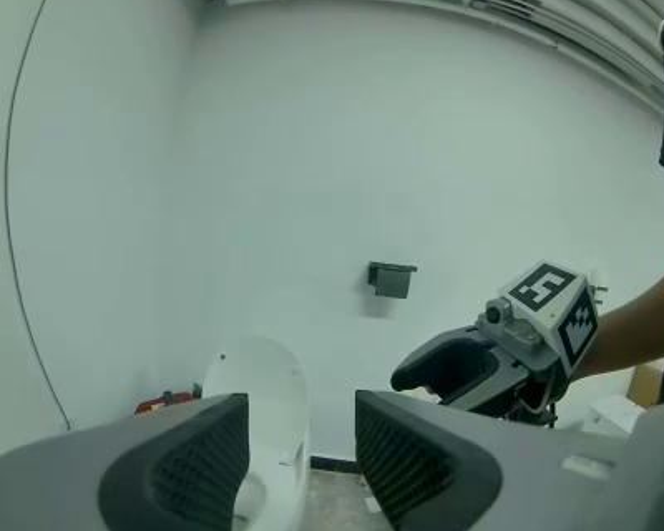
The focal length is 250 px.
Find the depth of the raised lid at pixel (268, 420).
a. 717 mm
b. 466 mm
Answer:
a. 717 mm
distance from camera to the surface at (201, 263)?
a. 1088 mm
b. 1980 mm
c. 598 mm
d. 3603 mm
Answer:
a. 1088 mm
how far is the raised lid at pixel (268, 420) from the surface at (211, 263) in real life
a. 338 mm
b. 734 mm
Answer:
b. 734 mm
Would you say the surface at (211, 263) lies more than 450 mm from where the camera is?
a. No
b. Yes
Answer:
b. Yes
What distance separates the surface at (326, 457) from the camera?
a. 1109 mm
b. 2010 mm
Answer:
a. 1109 mm
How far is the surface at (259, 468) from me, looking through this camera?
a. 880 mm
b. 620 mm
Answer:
b. 620 mm
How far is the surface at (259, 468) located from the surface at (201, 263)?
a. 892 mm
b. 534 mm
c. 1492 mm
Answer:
a. 892 mm
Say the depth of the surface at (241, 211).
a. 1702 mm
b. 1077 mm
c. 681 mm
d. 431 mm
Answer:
b. 1077 mm
